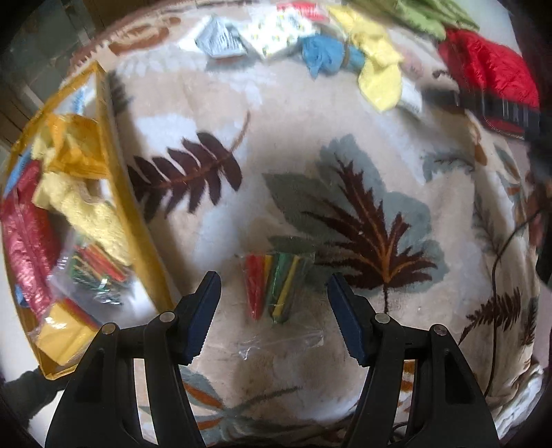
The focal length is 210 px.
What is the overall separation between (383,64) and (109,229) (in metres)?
0.28

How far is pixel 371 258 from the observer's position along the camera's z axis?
0.453 ft

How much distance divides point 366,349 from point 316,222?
9.5cm

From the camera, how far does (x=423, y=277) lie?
13.4 cm

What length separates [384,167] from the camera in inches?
6.34

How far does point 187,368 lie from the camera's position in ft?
0.39

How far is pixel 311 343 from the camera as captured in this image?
0.399 ft

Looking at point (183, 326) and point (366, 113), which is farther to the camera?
point (366, 113)

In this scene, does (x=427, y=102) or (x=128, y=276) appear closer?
(x=128, y=276)

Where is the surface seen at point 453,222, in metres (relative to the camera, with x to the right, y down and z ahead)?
(0.161, -0.003, 0.140)

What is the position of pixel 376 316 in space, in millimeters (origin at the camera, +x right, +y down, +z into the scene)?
(42, 38, 75)

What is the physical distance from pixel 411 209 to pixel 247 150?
0.465 feet

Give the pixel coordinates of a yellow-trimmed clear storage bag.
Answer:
(138, 241)

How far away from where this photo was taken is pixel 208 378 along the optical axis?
11.9 cm

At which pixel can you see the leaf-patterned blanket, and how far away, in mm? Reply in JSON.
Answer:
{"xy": [311, 145], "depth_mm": 159}

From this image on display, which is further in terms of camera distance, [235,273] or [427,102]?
[427,102]

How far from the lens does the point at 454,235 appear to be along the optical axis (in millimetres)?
138

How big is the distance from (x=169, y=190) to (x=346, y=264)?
135 mm

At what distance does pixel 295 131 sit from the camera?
0.16m
